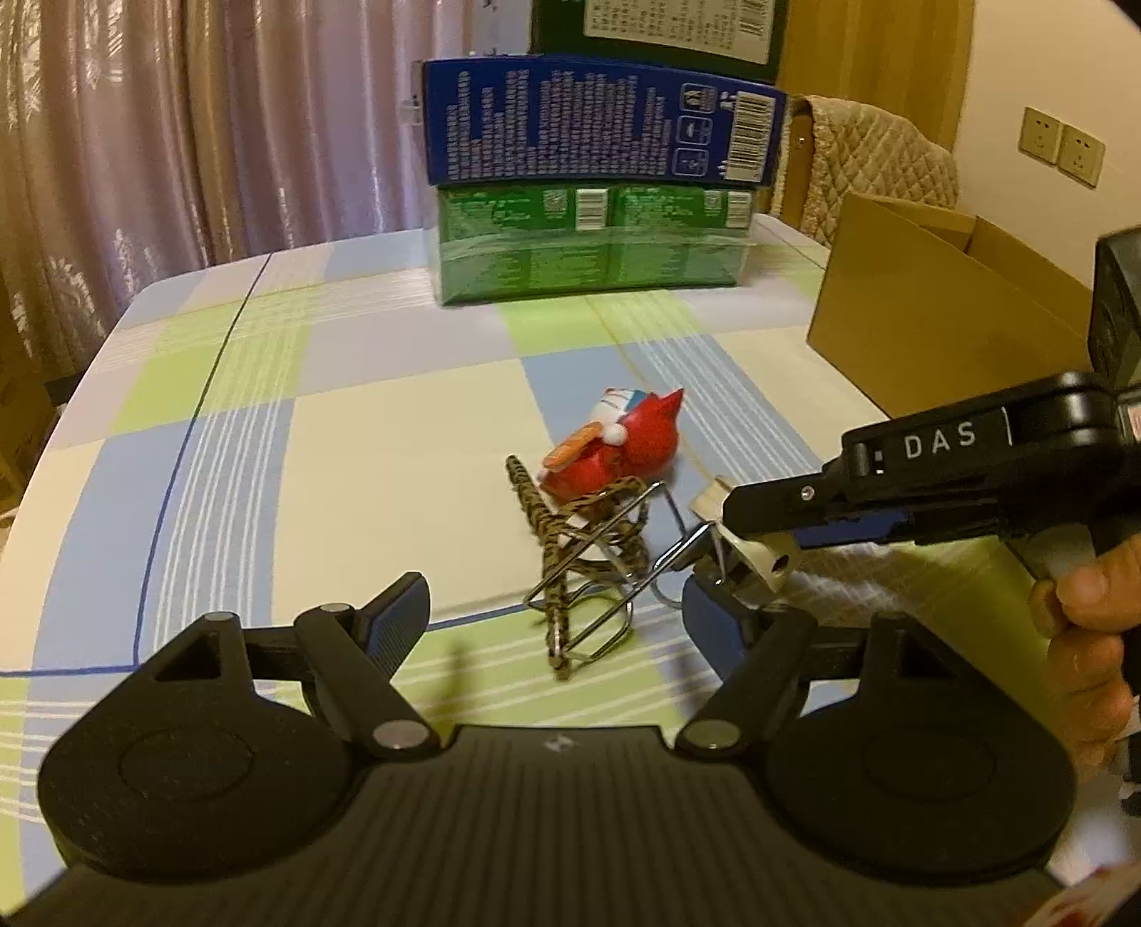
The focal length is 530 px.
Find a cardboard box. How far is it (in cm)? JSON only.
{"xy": [936, 307], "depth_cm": 25.6}
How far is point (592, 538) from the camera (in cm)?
20.5
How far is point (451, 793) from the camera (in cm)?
5.0
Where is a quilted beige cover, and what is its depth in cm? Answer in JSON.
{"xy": [869, 149], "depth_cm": 56.8}
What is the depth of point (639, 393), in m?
0.246
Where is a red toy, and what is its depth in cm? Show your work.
Position in the image: (627, 436)
Opposite edges: (545, 457), (675, 421)
Apparent size = √((675 - 545)² + (457 - 421)²) = 135 px
Real size ≈ 6.3 cm
Distance = focal length · real size / apparent size = 530 · 6.3 / 135 = 24.7 cm
